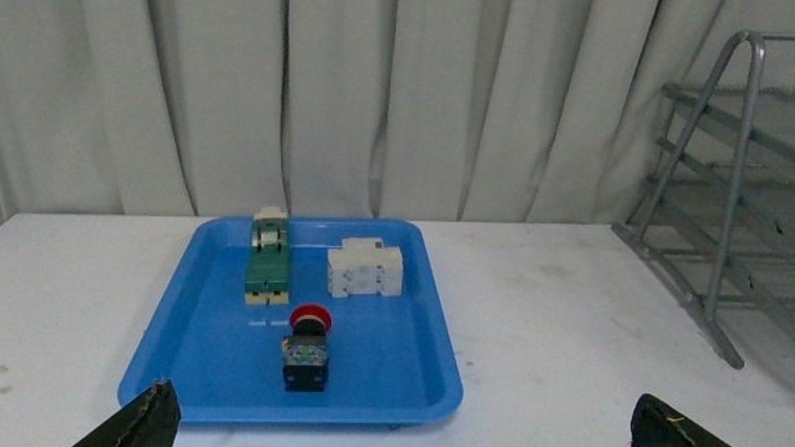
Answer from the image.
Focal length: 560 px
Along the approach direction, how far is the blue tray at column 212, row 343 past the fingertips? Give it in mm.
Approx. 345 millimetres
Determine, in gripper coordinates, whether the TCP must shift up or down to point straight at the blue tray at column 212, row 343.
Down
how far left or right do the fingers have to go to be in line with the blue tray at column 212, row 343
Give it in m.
0.132 metres left
